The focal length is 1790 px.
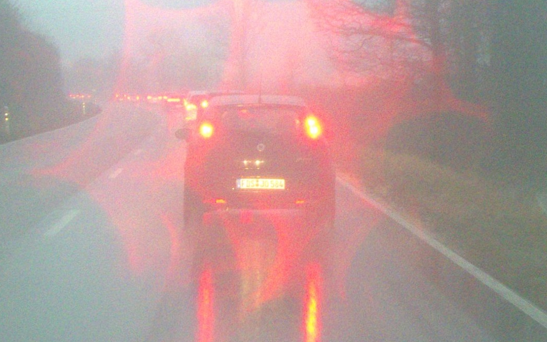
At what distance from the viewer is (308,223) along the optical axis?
18507 mm

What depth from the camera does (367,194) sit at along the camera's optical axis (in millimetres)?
18558

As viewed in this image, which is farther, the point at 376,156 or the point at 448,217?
the point at 448,217

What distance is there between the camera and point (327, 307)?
1842 cm

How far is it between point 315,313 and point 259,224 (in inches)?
42.5

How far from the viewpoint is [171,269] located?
18598mm

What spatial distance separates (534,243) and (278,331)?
2938 mm

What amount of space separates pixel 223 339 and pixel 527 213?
14.7 ft

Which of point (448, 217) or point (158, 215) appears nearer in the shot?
point (158, 215)

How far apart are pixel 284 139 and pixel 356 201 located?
3.20ft

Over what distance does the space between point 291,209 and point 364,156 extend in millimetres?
938

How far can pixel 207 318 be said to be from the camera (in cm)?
1850

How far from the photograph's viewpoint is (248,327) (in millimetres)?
18560

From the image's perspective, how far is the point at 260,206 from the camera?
18.5 meters

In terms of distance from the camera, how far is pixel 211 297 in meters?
18.6

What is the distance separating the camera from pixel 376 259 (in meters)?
18.7

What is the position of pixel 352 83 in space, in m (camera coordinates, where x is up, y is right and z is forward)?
(0.90, 0.81, 18.45)

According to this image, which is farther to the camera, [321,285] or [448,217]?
[448,217]

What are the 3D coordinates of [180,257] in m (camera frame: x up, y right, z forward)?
(-0.87, -0.94, 18.15)

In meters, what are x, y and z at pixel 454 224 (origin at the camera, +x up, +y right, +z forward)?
(-0.60, 2.05, 20.31)

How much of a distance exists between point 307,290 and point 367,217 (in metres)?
0.98
